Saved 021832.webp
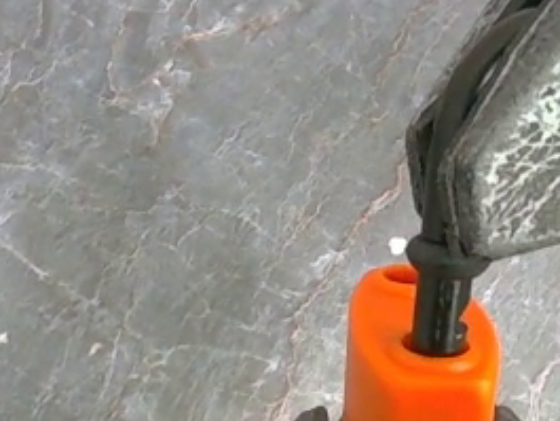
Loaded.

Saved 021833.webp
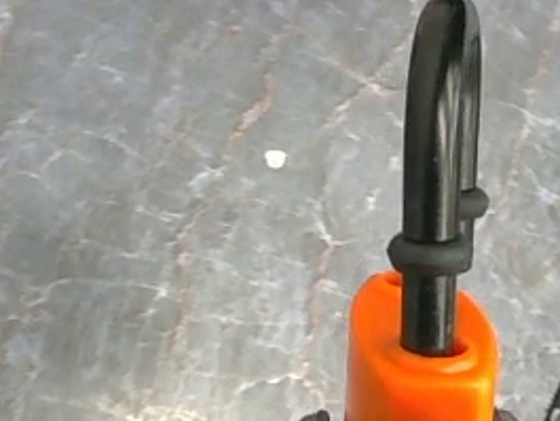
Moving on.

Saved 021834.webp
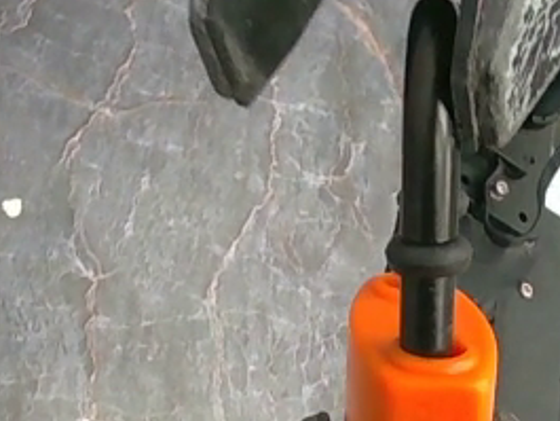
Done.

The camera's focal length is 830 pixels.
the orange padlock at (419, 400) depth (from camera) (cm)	9.7
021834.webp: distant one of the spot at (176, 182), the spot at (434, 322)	spot at (176, 182)
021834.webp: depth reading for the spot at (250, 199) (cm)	35.9
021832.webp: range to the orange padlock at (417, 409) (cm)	9.8
